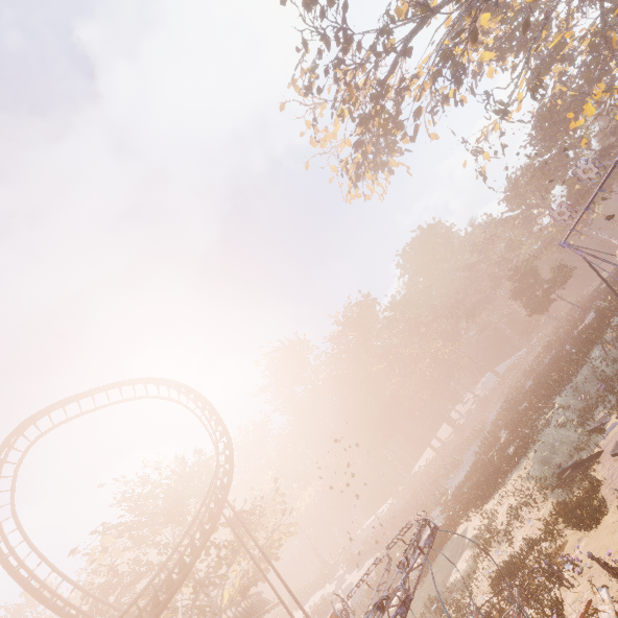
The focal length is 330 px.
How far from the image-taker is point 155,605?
15470mm

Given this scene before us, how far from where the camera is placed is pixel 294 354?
7586 centimetres

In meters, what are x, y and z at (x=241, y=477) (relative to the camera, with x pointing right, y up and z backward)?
(-11.80, -29.34, -58.29)

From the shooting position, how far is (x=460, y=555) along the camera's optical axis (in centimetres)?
1947

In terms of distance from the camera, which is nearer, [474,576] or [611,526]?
[611,526]

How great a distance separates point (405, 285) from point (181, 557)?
70.9 meters

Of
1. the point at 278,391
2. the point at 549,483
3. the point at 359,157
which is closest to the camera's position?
the point at 549,483

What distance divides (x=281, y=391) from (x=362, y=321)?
24.5m

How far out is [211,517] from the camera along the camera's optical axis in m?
19.2

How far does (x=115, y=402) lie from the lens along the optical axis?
79.9ft

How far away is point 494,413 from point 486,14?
5454cm

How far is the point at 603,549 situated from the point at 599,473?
523 centimetres

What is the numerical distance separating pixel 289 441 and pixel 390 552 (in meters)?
35.4

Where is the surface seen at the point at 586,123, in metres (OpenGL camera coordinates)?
(36.57, 24.48, -44.65)

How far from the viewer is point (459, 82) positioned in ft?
72.9

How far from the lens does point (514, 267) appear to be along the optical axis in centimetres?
4168

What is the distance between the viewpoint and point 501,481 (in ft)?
68.2

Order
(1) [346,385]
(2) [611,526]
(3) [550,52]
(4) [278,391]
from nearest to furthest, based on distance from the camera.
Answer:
1. (2) [611,526]
2. (3) [550,52]
3. (1) [346,385]
4. (4) [278,391]

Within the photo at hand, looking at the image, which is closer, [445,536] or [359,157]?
[445,536]

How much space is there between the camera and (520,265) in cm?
4062

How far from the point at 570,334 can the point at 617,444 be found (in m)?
28.5

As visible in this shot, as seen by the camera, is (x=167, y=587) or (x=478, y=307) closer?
(x=167, y=587)

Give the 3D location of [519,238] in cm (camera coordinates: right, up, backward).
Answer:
(3510, 1177, -5654)
